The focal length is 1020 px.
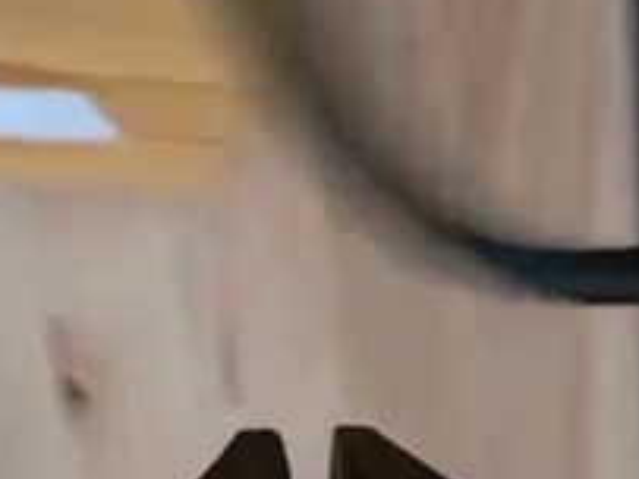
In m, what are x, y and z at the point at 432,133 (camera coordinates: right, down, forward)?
(0.033, -0.032, 0.321)

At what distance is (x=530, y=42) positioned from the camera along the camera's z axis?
321mm

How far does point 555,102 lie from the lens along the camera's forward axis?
325 millimetres

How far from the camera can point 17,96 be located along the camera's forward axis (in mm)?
299

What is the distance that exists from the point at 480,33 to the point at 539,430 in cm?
12.9

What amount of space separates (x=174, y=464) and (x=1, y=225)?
0.10 metres

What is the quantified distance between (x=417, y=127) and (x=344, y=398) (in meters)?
0.09

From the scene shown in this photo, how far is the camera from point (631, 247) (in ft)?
1.10

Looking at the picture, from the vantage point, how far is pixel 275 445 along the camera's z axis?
0.10 meters

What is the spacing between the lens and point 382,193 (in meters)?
0.32

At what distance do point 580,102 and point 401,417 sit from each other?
0.11 m

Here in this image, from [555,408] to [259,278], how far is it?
107 millimetres

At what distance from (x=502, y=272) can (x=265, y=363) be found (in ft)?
0.26

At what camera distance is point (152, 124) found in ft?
1.01

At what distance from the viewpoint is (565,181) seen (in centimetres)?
33.0

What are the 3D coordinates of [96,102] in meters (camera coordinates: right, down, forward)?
(-0.068, -0.041, 0.304)

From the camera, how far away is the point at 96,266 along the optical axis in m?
0.31

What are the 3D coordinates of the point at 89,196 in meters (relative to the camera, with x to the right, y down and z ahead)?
(-0.071, -0.013, 0.308)
